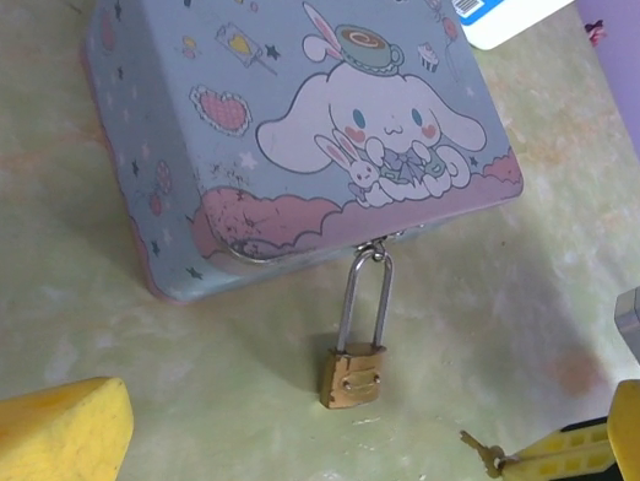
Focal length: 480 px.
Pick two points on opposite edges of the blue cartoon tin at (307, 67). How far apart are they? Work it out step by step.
True size ≈ 18.2 cm
Opposite edges: (104, 129), (459, 22)
Size in the image = √((459 - 104)² + (129 - 22)²) = 371 px
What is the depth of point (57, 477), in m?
0.074
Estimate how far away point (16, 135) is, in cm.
17.9
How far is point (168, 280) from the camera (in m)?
0.175
